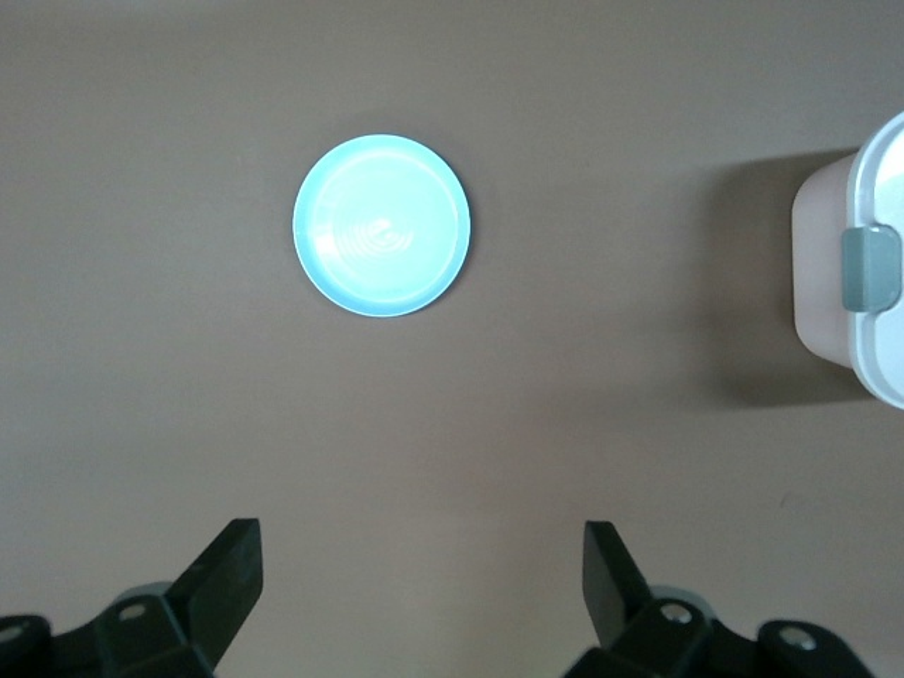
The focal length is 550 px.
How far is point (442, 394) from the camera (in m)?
0.602
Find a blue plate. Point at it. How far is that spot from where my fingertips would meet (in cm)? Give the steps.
Where the fingertips would meet: at (421, 552), depth ~ 16.4 cm
Blue plate: at (382, 225), depth ~ 57.7 cm
Forward = object depth - fingertip depth = 57.7 - 16.4 = 41.3 cm
Right of the fingertips ~ -6.8 cm
Down from the fingertips ~ -18.8 cm
Total distance = sqrt(forward**2 + right**2 + down**2) = sqrt(41.3**2 + (-6.8)**2 + (-18.8)**2) = 45.9 cm
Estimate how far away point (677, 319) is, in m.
0.577
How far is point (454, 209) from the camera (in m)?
0.566
